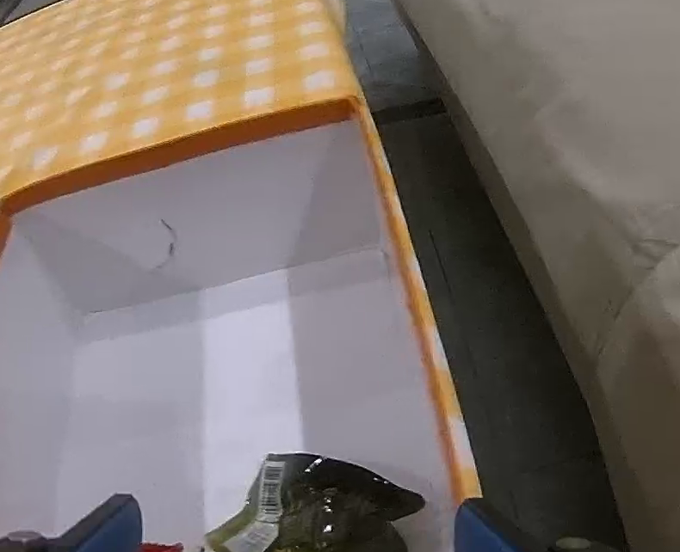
Depth to pixel column 123, row 543, please.
Answer: That's 10.9 cm.
Depth to pixel column 418, row 176, please.
Answer: That's 112.0 cm.
Depth to pixel column 37, row 369, please.
Answer: That's 35.6 cm.
